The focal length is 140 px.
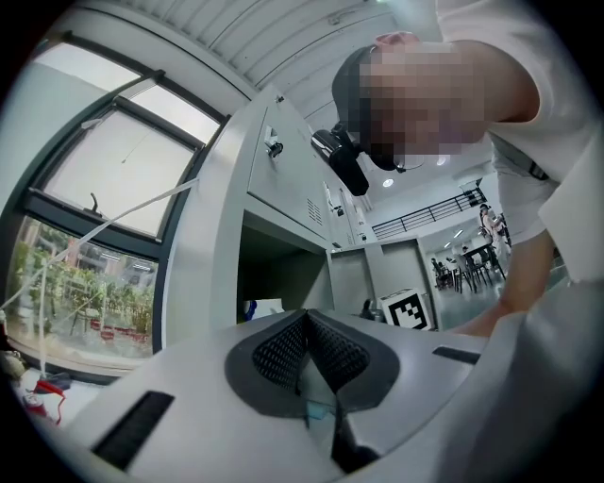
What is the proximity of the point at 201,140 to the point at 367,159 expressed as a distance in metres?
5.202

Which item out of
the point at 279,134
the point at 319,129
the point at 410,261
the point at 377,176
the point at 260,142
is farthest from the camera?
the point at 377,176

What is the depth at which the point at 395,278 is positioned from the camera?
11.80 inches

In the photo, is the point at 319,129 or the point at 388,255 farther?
the point at 319,129

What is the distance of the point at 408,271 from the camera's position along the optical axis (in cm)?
29.8

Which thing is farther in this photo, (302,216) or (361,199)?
(361,199)

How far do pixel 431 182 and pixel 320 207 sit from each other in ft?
26.368

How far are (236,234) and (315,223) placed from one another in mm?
231

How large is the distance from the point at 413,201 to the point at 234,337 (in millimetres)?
7831

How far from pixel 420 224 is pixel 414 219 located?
365 mm

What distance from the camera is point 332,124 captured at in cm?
165.7

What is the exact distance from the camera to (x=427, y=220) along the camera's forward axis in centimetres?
517.4

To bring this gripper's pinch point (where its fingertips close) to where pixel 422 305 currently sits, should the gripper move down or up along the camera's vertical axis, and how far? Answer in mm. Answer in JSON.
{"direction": "down", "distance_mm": 39}

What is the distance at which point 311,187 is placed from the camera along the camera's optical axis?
42.2 cm

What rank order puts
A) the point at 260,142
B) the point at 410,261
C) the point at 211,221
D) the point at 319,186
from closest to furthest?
the point at 211,221 < the point at 260,142 < the point at 410,261 < the point at 319,186

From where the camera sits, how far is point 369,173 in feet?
16.301

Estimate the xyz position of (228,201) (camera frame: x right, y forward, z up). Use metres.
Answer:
(-0.095, 0.166, 0.049)

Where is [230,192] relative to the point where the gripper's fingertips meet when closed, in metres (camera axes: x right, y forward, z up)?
(-0.105, 0.062, 0.116)

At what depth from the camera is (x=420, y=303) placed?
0.515 feet

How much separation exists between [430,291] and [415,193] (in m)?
7.702

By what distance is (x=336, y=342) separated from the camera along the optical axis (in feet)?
0.220

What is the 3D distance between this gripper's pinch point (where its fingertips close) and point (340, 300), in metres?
0.244

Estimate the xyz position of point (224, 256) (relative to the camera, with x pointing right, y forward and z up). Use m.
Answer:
(-0.086, 0.143, -0.018)

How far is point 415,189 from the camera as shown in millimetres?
5596

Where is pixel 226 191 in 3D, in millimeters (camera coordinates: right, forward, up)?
(-100, 168, 64)

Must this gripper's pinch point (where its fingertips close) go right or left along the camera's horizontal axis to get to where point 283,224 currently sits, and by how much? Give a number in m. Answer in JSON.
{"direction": "left", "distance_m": 0.043}

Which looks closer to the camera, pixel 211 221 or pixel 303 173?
pixel 211 221
